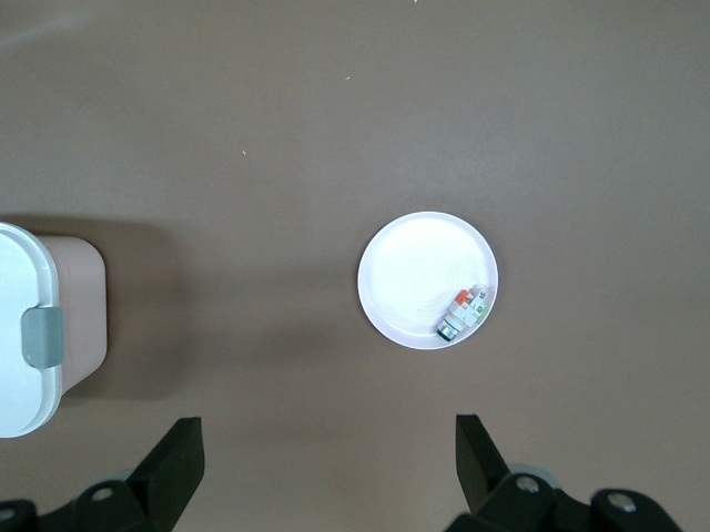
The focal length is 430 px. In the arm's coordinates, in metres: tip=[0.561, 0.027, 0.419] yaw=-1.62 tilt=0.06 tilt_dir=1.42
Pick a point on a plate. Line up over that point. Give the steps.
Plate: at (425, 257)
Going straight down, the gripper lands at: (365, 278)
Error right in the picture ≈ 0.082 m
Error up in the picture ≈ 0.026 m
Picture right, in the arm's axes = (cos(yaw), sin(yaw)) = (cos(-1.62), sin(-1.62)) = (-0.049, -0.999)
Picture up, in the arm's axes = (-sin(yaw), cos(yaw)) = (0.999, -0.049)
Move = error right × picture right + error up × picture up = 0.082 × (-0.049, -0.999) + 0.026 × (0.999, -0.049) = (0.022, -0.083) m
Goal = tip + move = (0.561, 0.027) + (0.022, -0.083) = (0.583, -0.056) m
Distance to move = √(0.022² + (-0.083)²) = 0.086 m
Lined up already (within 0.02 m)? 0.086 ≥ 0.02, so no
